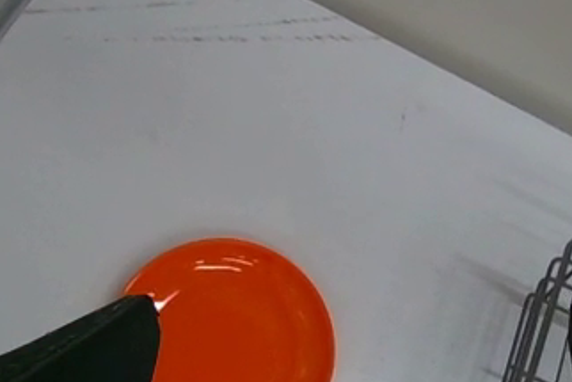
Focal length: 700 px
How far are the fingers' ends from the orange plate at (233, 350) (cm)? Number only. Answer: 34.8
